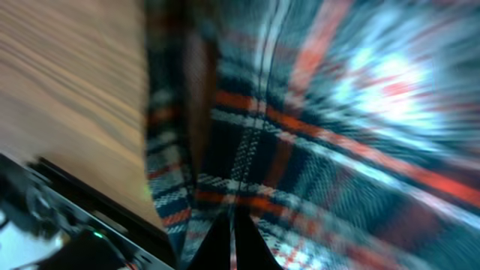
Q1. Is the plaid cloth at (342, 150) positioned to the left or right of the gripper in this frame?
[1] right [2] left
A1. [1]

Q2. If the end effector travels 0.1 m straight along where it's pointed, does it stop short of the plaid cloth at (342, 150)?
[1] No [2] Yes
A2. [1]

